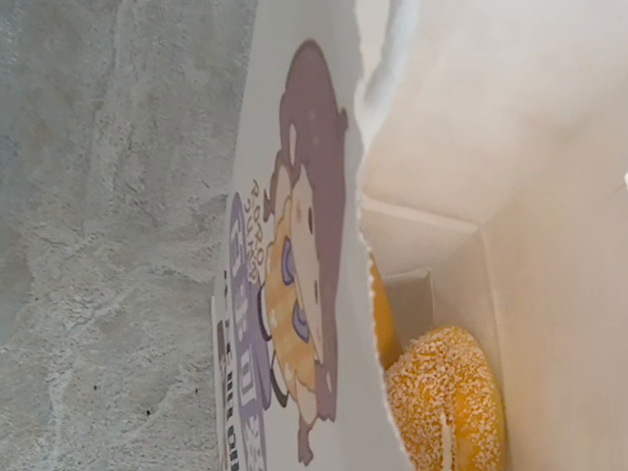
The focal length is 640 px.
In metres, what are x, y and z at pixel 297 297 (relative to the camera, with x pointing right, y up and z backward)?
(-0.003, -0.012, -0.130)

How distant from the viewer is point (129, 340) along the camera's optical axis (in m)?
0.341

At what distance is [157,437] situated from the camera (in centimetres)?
32.6

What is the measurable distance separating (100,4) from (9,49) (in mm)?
53

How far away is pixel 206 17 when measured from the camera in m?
0.418

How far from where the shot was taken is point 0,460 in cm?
30.7

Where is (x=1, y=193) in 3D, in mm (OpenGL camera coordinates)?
(-146, 14, -351)

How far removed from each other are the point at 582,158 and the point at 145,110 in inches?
9.60

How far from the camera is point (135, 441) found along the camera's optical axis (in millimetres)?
323

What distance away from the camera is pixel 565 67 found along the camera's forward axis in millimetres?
206

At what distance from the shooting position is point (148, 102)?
1.277 ft

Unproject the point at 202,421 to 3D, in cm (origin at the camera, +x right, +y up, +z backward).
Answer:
(-5.6, -9.1, -33.4)

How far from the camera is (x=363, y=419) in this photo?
99 mm

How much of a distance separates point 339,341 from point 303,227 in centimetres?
2.5

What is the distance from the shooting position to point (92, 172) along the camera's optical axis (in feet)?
1.203
